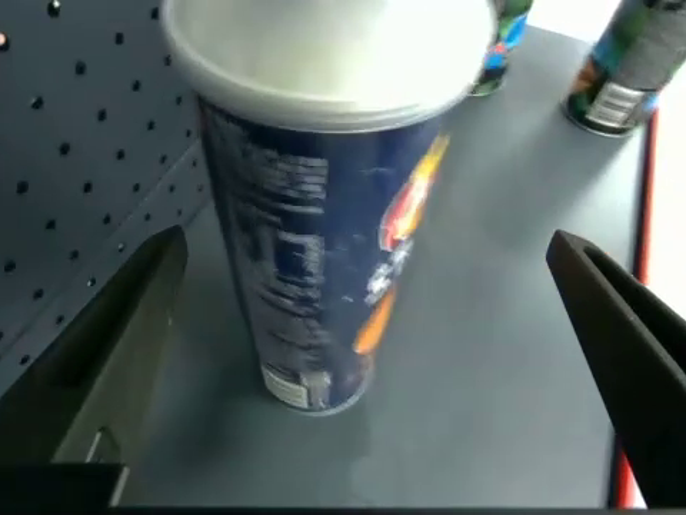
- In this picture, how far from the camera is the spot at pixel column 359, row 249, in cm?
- 12.9 cm.
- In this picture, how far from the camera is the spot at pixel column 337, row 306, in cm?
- 15.1 cm.
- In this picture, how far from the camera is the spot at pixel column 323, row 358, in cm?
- 18.3 cm.
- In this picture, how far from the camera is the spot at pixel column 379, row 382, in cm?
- 26.7 cm.
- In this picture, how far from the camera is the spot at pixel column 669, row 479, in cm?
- 8.1 cm.
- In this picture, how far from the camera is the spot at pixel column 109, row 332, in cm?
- 8.9 cm.
